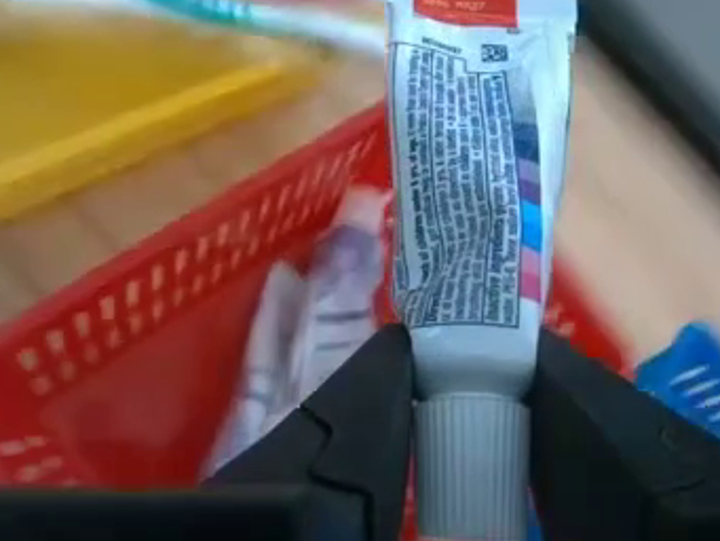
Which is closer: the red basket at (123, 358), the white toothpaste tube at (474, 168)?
The white toothpaste tube.

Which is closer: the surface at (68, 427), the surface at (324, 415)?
The surface at (324, 415).

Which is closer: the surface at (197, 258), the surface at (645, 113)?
The surface at (197, 258).

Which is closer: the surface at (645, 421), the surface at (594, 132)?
The surface at (645, 421).

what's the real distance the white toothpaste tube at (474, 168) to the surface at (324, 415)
1.7 inches.

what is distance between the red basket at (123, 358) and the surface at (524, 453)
5.9 inches.

